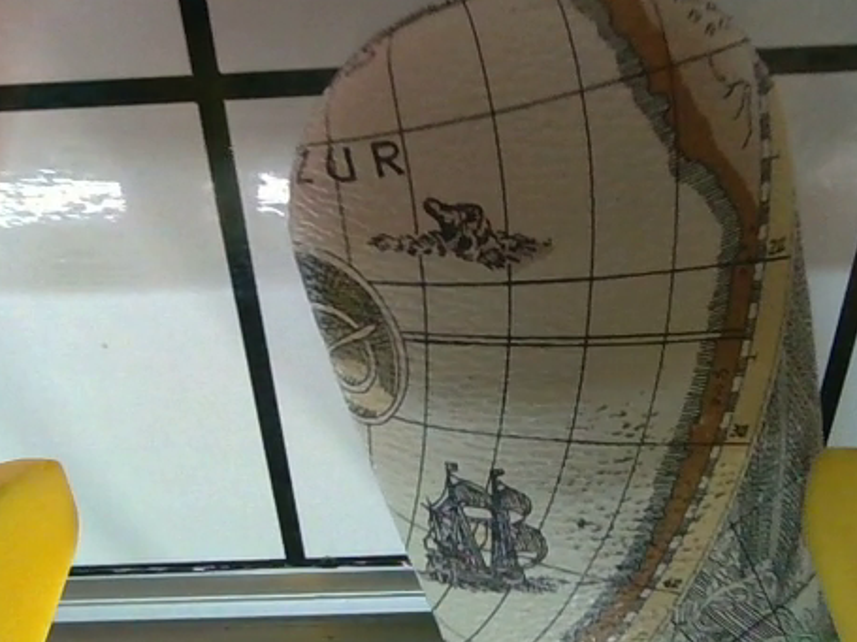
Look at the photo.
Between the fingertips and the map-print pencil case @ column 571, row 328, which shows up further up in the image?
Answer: The map-print pencil case @ column 571, row 328
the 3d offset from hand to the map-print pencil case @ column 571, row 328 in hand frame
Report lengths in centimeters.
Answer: Right: 1.5 cm, up: 2.5 cm, forward: 0.0 cm
